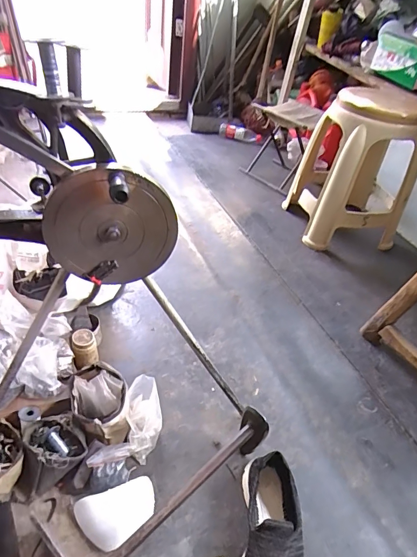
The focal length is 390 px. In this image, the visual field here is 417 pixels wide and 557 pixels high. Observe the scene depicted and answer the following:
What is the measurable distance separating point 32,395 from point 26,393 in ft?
0.038

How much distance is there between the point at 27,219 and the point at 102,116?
1.524 metres

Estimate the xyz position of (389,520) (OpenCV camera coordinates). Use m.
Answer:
(0.312, 0.418, 0.663)

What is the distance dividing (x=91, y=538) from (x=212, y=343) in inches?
17.93

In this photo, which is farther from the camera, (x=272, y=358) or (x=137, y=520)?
(x=272, y=358)

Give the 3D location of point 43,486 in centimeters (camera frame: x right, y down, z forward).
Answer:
(-27.0, 34.1, 61.7)

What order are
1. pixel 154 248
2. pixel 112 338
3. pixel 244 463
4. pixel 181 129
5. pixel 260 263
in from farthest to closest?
1. pixel 181 129
2. pixel 260 263
3. pixel 112 338
4. pixel 244 463
5. pixel 154 248

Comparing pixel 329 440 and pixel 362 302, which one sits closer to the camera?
pixel 329 440

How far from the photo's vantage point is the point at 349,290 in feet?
3.534

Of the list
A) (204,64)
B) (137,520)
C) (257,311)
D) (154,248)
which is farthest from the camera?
(204,64)

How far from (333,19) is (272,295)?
101.6 cm

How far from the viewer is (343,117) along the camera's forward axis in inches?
43.83

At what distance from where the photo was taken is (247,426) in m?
0.636

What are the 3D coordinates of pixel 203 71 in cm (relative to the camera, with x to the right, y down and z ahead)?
(-2.2, -80.5, 159.7)

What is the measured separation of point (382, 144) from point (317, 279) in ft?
1.396

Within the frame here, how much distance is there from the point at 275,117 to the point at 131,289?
2.847 feet

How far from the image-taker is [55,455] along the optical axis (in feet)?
1.989

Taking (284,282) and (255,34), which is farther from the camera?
(255,34)

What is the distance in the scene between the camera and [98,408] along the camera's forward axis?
66.7cm

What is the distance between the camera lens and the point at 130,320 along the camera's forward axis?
919 mm

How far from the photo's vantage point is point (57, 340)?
2.456 ft

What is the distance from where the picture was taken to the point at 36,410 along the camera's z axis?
2.170ft

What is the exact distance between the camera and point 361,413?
0.811 meters
